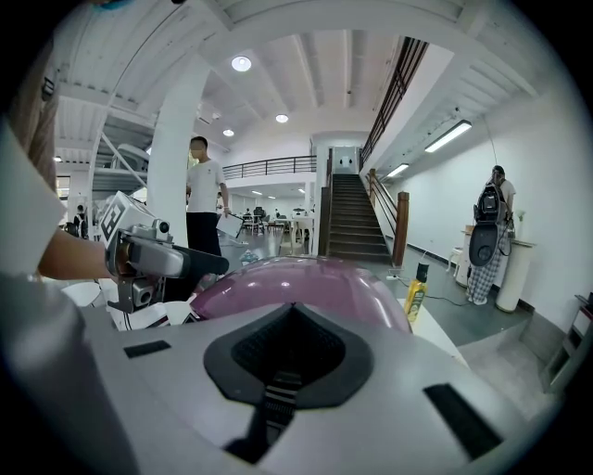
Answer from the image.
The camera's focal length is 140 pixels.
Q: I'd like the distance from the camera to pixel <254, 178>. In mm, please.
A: 7112 mm
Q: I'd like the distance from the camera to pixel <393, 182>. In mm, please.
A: 4703 mm
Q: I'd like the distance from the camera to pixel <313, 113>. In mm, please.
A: 5750 mm
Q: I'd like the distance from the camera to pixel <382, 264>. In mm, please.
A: 2246 mm
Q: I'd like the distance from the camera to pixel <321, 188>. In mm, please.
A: 2398 mm
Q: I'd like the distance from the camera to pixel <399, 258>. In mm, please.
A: 2132 mm
